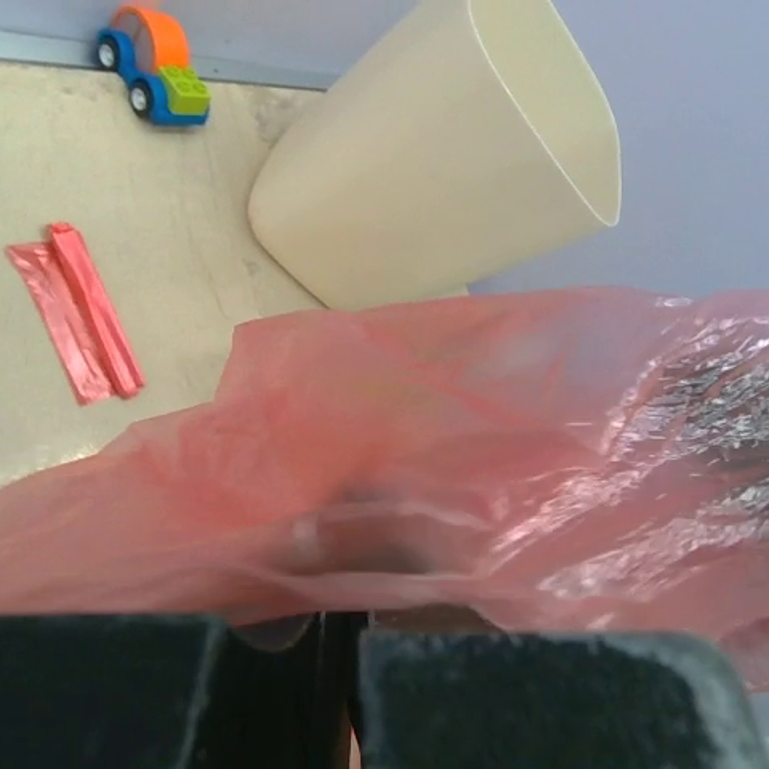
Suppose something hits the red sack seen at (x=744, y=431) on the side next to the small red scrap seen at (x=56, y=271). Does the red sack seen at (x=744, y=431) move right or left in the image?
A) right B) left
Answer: A
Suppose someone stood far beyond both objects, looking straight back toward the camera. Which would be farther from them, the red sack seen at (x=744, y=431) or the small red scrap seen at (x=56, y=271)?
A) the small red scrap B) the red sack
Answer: B
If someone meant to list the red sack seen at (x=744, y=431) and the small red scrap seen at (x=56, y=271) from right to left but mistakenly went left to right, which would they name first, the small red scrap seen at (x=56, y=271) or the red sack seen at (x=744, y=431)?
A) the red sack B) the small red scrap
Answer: B
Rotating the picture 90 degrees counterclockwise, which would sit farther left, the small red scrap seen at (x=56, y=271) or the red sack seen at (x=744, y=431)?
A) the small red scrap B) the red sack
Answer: A
